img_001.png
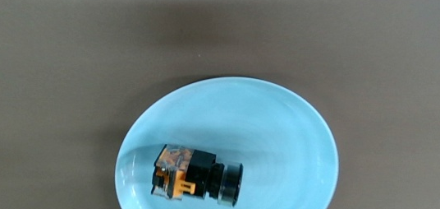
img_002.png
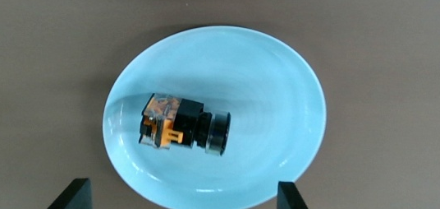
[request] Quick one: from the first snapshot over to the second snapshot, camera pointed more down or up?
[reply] Down
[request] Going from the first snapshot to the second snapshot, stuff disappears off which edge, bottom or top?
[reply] Top
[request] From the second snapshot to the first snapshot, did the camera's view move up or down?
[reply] Up
